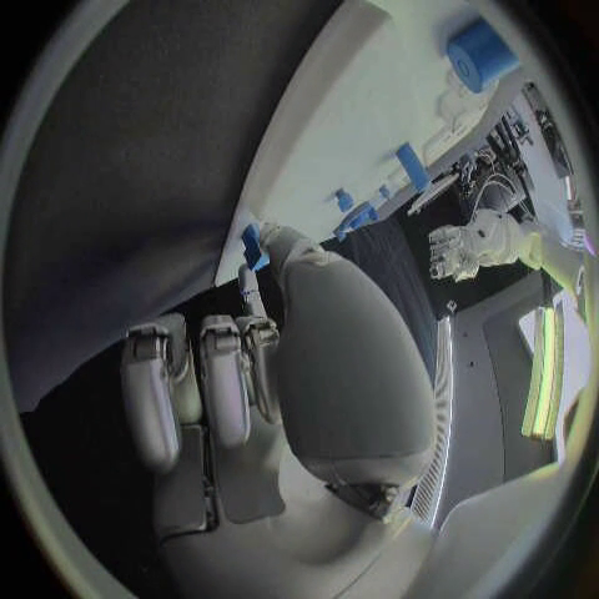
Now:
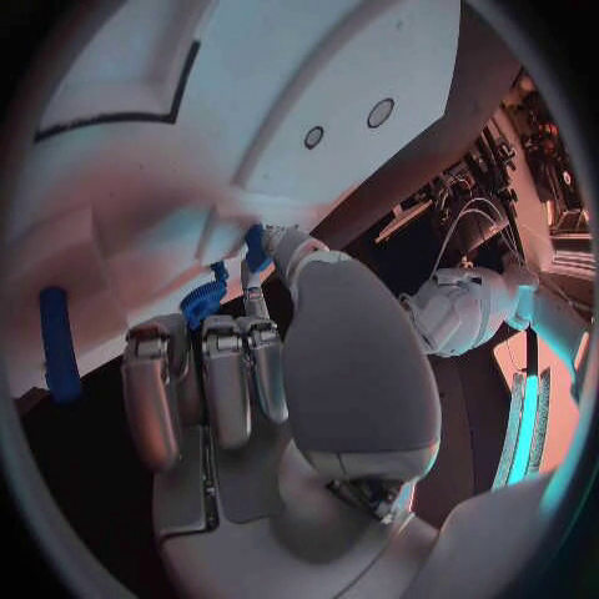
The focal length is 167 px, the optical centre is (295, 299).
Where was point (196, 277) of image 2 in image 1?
[372, 192]
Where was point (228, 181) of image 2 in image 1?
[421, 147]
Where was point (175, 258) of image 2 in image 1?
[388, 172]
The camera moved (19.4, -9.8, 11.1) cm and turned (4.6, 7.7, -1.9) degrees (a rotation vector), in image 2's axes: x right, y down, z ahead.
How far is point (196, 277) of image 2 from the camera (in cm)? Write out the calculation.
In image 1: (372, 192)
Lens distortion: too large to triangulate
Depth by eye ≈ 14.7 cm
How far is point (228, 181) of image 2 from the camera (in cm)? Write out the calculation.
In image 1: (421, 147)
Lens distortion: too large to triangulate
Depth by eye ≈ 7.9 cm
